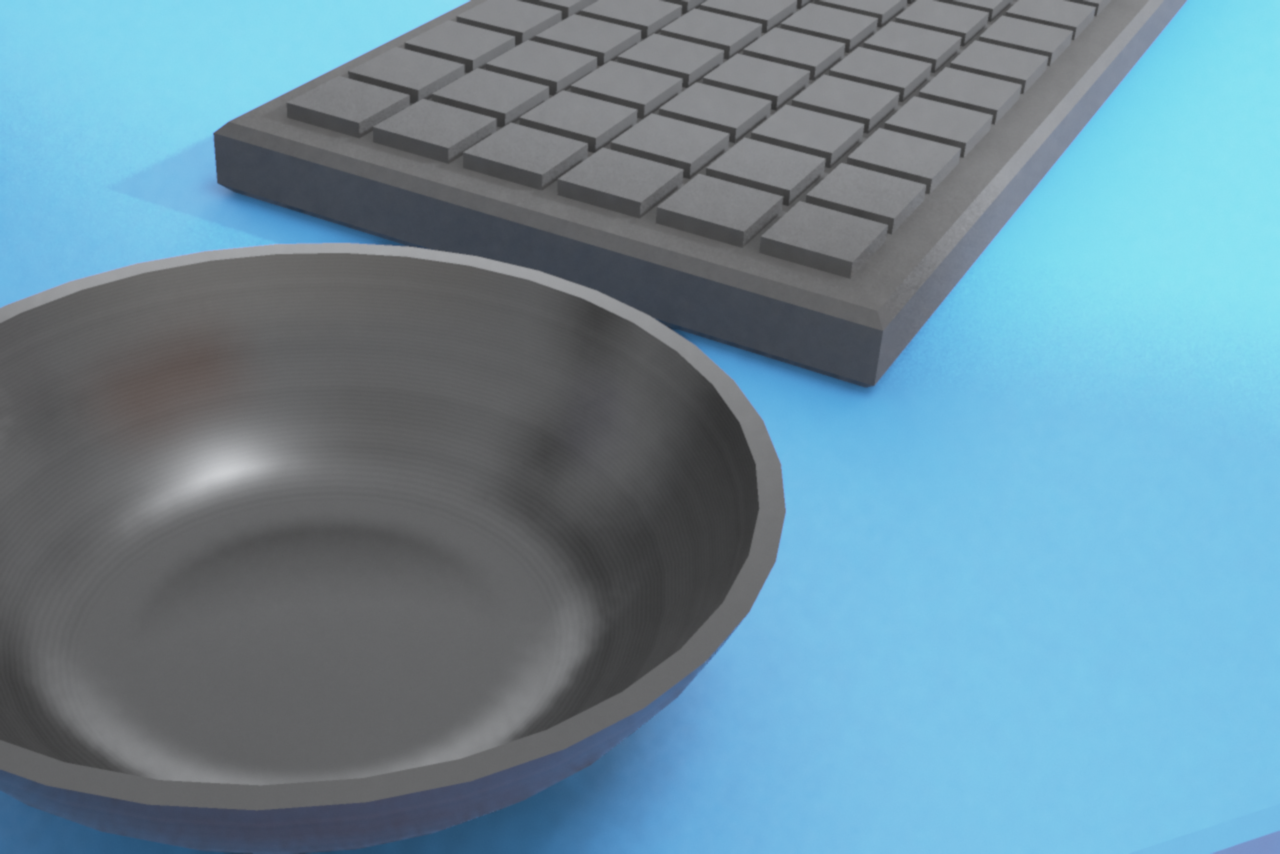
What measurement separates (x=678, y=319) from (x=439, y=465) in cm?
6.3

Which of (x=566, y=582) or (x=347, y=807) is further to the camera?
(x=566, y=582)

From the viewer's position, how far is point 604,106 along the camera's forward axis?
1.045 ft

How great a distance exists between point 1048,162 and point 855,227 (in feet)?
0.25

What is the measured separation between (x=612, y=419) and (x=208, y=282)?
0.06 metres

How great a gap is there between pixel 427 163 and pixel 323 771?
14.0 centimetres

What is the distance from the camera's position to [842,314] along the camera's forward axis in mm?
266

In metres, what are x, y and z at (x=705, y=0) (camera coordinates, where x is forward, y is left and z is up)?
(0.379, -0.015, 0.095)

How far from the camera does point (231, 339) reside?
0.765 ft

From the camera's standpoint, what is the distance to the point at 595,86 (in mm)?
326

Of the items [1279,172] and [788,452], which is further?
[1279,172]

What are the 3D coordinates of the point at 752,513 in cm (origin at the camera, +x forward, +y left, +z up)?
(19.2, -1.3, -1.0)

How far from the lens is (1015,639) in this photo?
221 mm

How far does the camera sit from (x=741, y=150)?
1.001ft

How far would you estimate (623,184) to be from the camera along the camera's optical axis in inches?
11.42

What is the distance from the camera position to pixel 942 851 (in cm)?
18.9

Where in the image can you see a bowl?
[353,540]
